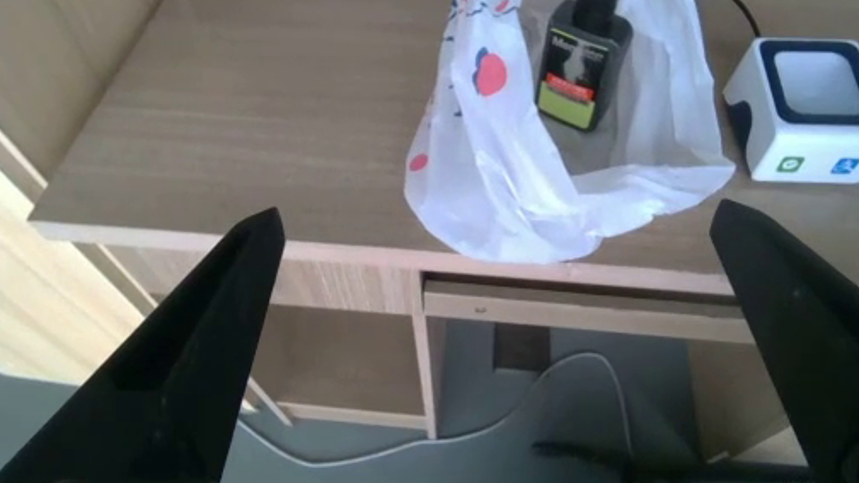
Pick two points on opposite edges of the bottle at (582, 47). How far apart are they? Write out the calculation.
Actual size ≈ 6.2 cm
Edge pixels: (546, 38), (622, 57)
Size in pixels = √((622 − 546)² + (57 − 38)²) = 78 px
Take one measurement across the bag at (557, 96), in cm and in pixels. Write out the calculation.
Actual size ≈ 23.2 cm
Edge pixels: (433, 96), (711, 96)
Size in pixels = 711 − 433 = 278 px
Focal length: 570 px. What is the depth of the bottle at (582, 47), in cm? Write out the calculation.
Depth = focal length × actual size / size in pixels = 570 × 6.2 / 78 = 45.3 cm
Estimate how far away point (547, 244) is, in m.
0.38
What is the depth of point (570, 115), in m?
0.50
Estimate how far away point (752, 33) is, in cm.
59.9
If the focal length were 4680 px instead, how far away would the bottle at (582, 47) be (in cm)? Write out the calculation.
Depth = focal length × actual size / size in pixels = 4680 × 6.2 / 78 = 372.0 cm
